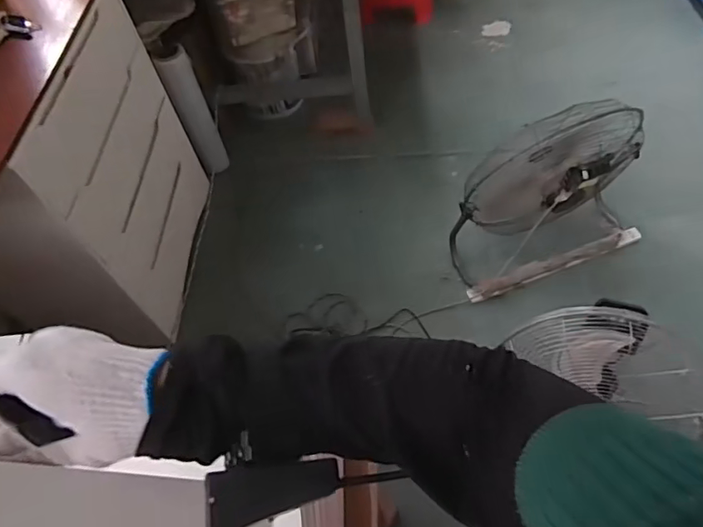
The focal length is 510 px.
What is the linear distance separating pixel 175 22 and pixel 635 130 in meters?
1.43

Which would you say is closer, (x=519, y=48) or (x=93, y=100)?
(x=93, y=100)

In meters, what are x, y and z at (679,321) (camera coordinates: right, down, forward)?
(1.096, 0.195, 1.654)

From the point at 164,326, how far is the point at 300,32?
1.25m

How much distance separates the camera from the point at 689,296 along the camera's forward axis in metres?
1.65

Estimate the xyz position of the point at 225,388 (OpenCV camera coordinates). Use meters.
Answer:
(-0.070, 0.069, 0.284)

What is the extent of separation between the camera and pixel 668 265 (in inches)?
66.91

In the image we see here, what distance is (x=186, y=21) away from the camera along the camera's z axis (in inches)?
65.76

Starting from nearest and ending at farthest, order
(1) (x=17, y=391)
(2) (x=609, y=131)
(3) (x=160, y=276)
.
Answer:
(1) (x=17, y=391), (2) (x=609, y=131), (3) (x=160, y=276)

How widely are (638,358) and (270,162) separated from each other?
1319 millimetres

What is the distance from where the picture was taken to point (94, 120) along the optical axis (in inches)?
47.20

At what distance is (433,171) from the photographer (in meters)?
1.68

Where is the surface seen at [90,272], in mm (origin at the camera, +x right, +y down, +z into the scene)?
(-618, 21, 1223)

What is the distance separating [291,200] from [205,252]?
342 mm

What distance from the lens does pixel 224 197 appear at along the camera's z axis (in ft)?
5.86

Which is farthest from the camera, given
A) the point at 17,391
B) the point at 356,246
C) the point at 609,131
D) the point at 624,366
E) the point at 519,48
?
the point at 519,48

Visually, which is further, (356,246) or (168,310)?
(356,246)

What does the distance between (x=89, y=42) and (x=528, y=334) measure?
119.7cm

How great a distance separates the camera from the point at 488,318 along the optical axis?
1.50 metres

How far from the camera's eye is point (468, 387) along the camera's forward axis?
0.30 m

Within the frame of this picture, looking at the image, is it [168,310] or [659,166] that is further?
[659,166]

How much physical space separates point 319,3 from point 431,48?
20.11 inches

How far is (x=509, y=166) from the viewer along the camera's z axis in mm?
1347
